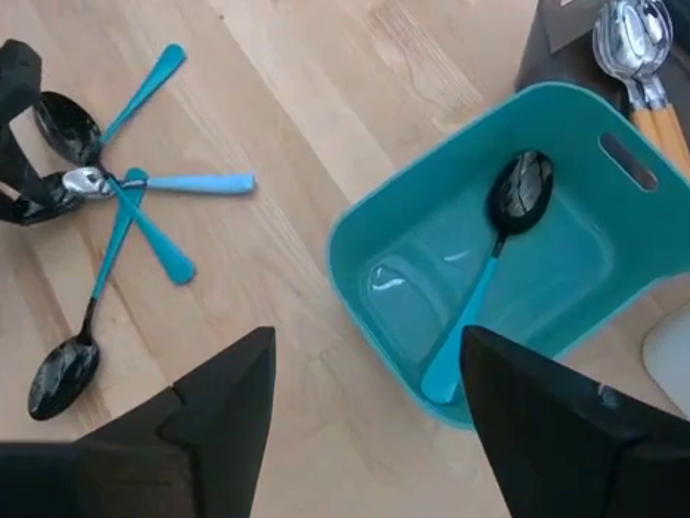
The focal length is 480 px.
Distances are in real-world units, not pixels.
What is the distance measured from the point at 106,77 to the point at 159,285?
201 mm

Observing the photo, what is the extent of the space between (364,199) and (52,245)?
0.26 meters

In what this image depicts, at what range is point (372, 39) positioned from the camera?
0.42m

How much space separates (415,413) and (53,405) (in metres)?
0.25

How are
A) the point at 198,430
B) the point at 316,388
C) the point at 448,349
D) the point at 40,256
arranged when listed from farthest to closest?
the point at 40,256
the point at 316,388
the point at 448,349
the point at 198,430

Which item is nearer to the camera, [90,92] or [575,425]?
[575,425]

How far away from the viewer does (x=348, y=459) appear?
328mm

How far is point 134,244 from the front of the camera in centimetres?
37.2

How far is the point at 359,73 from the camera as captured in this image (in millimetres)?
408

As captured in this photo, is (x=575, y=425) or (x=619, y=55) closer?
(x=575, y=425)

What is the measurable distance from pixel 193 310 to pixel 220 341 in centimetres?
3.2

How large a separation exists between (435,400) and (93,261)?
0.28 metres

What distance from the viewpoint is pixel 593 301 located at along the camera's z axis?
1.104ft

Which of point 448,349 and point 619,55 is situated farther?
point 619,55

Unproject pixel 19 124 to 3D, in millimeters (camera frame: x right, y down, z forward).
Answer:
(-287, -118, 405)

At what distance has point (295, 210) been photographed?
377 millimetres

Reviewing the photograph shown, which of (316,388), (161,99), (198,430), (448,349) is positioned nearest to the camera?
(198,430)

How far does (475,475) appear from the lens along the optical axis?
32.3 centimetres

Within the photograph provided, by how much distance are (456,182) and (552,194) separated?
78mm

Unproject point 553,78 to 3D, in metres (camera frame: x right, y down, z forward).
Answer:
(0.169, -0.146, 0.398)

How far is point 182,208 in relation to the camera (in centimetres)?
37.9

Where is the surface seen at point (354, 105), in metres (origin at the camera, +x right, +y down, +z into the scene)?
(0.007, -0.127, 0.400)

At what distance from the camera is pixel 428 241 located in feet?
1.19
